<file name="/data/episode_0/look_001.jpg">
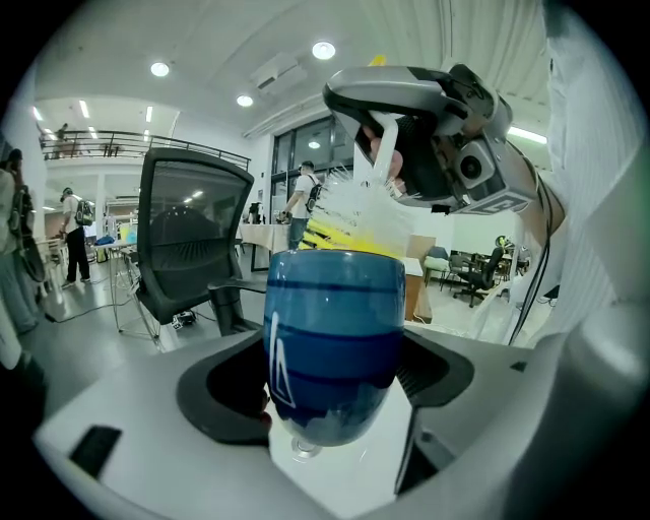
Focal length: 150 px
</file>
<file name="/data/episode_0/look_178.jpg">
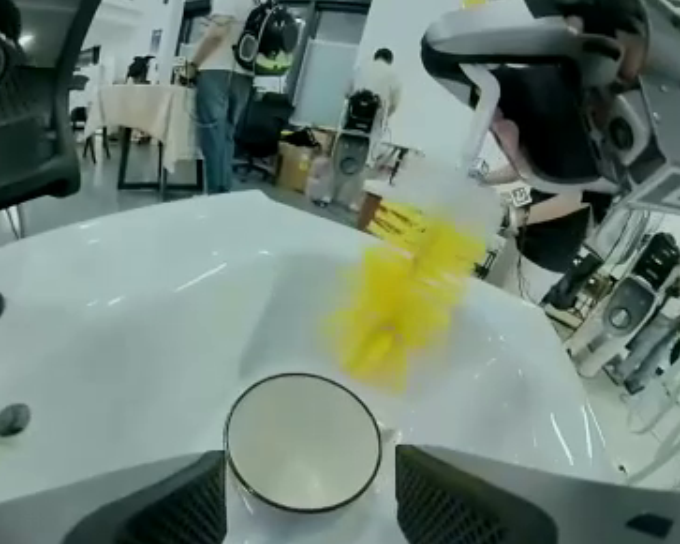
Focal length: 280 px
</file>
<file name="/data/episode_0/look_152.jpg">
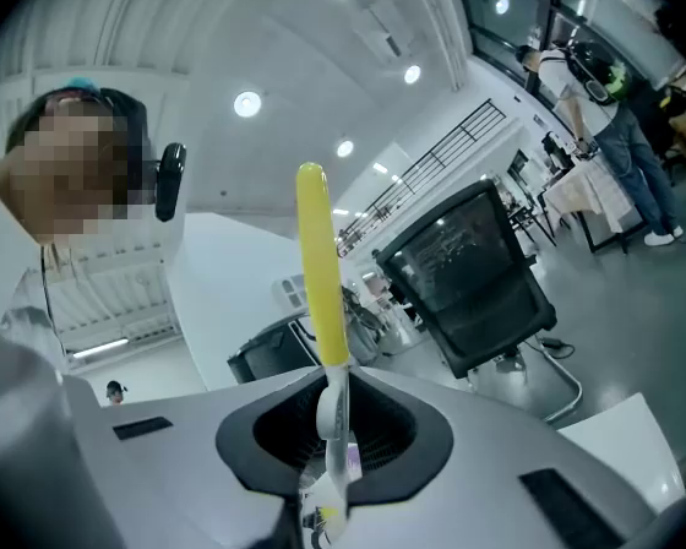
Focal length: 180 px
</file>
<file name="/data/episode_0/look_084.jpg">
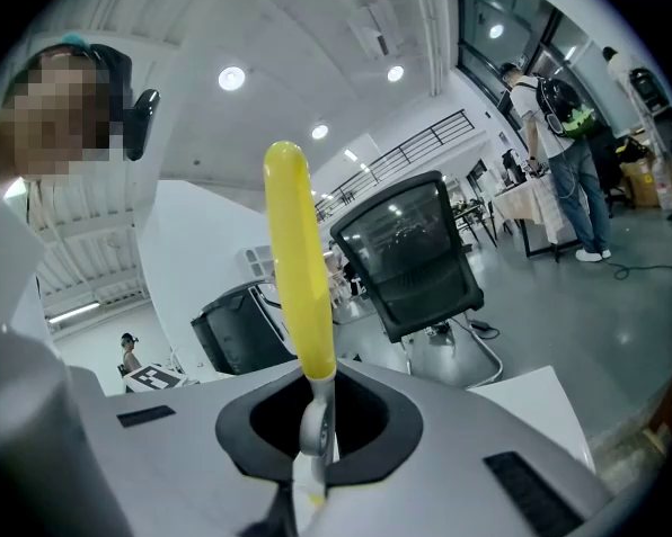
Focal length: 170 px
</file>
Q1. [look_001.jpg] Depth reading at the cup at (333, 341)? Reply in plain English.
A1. Around 0.2 feet.

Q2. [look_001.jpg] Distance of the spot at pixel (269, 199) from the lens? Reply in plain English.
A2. About 16.2 feet from the camera.

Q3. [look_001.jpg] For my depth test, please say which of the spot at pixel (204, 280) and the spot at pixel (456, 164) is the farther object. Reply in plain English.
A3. Probably the spot at pixel (204, 280).

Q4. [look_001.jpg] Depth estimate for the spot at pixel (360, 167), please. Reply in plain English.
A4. That's 11.4 feet.

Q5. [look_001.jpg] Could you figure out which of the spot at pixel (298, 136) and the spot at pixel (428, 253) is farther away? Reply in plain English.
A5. The spot at pixel (298, 136) is the more distant one.

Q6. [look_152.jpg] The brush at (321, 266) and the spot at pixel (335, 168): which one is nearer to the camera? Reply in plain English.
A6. Going with the brush at (321, 266).

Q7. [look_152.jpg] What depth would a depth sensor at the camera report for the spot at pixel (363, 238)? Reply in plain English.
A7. Somewhere near 20.2 feet.

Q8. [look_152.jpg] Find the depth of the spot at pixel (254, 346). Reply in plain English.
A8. About 4.2 feet from the camera.

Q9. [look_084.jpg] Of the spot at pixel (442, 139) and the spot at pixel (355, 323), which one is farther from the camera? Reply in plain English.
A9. The spot at pixel (442, 139) sits farther back.

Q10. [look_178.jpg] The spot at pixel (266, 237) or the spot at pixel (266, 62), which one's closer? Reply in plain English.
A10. That's the spot at pixel (266, 237).

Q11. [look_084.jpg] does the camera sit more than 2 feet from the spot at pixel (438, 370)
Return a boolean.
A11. True

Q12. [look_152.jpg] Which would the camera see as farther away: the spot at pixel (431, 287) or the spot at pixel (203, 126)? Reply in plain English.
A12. the spot at pixel (203, 126)

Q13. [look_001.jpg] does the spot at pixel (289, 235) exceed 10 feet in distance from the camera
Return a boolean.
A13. False

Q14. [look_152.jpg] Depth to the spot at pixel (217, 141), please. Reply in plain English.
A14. Depth: 10.4 feet.

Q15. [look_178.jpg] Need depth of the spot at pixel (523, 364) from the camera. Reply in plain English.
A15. 0.7 feet, roughly.

